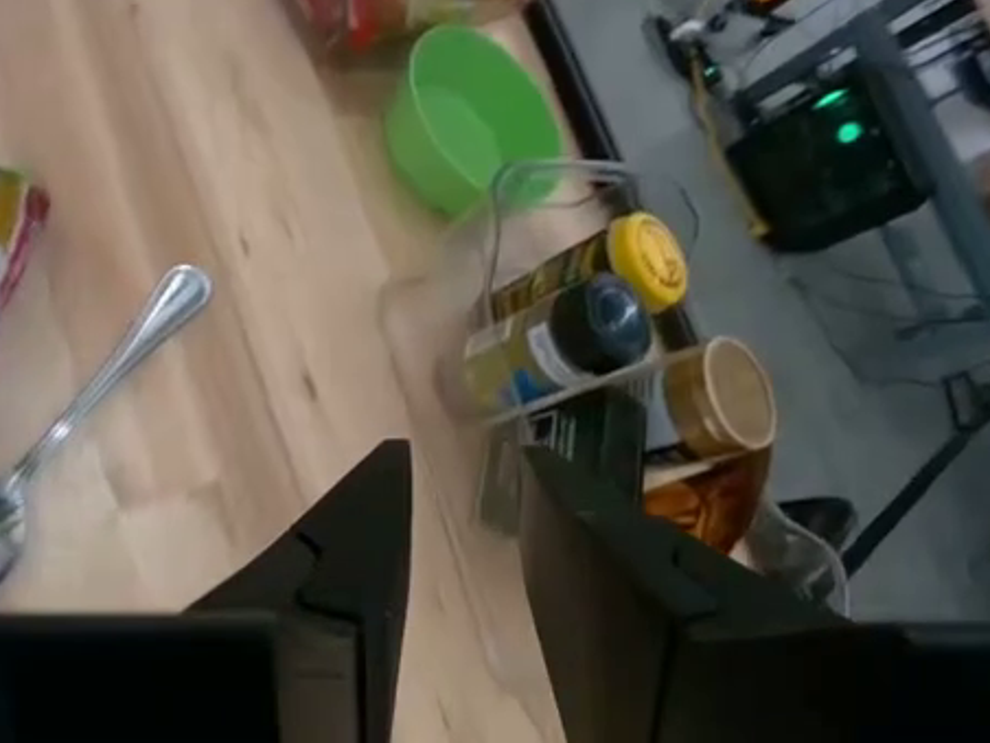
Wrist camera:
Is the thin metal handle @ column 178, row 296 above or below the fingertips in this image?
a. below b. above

b. above

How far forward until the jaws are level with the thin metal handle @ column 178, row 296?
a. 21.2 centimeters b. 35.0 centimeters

a. 21.2 centimeters

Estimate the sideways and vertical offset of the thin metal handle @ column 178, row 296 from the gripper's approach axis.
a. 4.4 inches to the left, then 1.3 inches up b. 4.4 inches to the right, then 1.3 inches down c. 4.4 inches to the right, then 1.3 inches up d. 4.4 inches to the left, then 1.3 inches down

d. 4.4 inches to the left, then 1.3 inches down

